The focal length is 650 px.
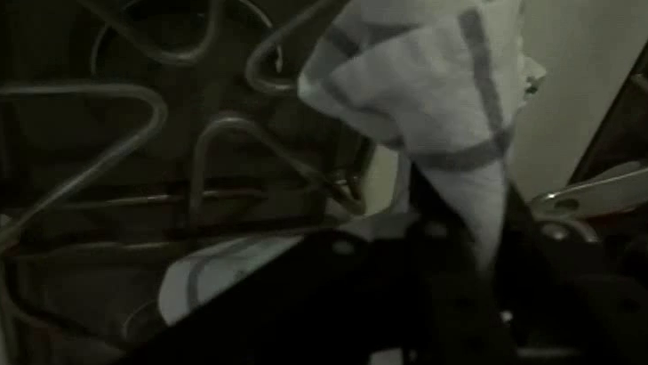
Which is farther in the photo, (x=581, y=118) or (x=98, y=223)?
(x=581, y=118)

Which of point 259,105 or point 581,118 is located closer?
point 259,105

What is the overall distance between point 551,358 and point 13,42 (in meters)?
0.28

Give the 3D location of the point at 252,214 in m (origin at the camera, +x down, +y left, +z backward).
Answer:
(0.020, 0.044, -0.405)

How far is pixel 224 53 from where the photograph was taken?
0.31 m

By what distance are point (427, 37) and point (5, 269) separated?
34.2 cm

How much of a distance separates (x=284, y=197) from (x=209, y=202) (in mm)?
46

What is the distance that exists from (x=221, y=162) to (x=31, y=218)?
10.0 centimetres

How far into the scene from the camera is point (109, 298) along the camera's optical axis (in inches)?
16.84

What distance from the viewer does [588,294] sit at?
0.328ft

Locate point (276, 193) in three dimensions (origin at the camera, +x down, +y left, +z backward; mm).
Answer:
(6, 28, -396)

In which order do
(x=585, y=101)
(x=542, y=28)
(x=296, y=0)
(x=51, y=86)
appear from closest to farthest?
1. (x=51, y=86)
2. (x=296, y=0)
3. (x=542, y=28)
4. (x=585, y=101)

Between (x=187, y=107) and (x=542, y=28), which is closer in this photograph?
(x=187, y=107)

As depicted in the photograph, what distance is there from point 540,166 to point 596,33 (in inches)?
4.34

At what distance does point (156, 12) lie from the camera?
0.986ft

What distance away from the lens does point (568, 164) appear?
463 mm

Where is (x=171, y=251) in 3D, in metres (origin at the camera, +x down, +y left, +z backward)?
(0.042, 0.095, -0.410)

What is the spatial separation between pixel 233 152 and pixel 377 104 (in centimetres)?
23.4

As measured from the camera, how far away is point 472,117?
0.411 ft

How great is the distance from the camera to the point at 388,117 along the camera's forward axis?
133mm

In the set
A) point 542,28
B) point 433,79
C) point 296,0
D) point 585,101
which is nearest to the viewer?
point 433,79

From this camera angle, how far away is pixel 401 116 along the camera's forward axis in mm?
129

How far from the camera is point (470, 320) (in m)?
0.09
